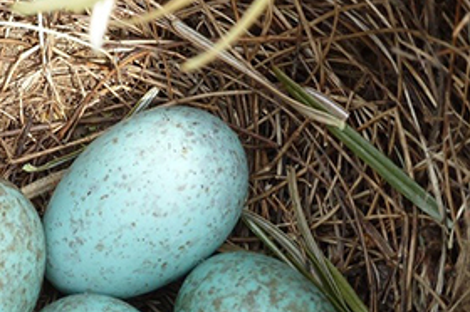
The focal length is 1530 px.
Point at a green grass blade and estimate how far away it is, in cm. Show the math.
Position in the image: (370, 155)
Edges: (274, 71), (449, 223)
Size in pixels = sqrt((449 - 274)^2 + (223 - 71)^2) = 232 px
True size: about 2.9 cm
Depth = focal length * true size / size in pixels = 1530 * 2.9 / 232 = 19.1 cm
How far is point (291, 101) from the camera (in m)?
0.20
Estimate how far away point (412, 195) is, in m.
0.19
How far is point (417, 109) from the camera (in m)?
0.19
